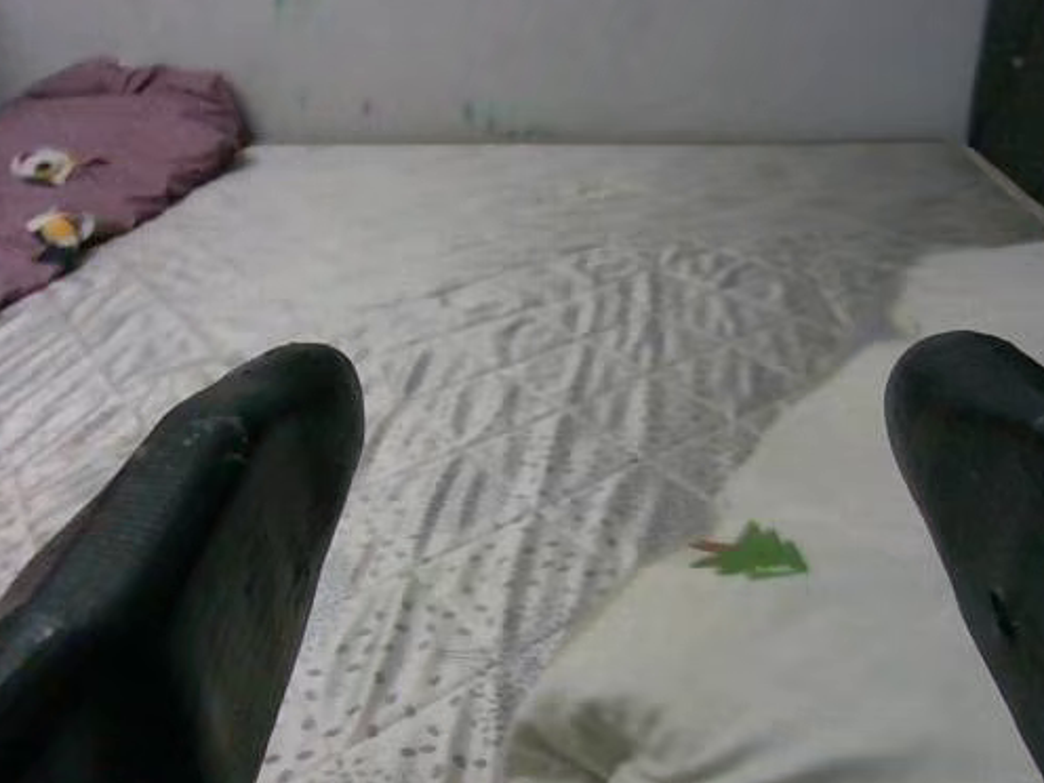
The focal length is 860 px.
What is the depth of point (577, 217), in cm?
113.2
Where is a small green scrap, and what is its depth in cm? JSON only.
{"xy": [748, 554], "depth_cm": 36.7}
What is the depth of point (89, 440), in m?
0.702
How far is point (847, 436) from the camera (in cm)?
42.4
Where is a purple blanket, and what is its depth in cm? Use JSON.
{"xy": [45, 186], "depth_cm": 125.4}
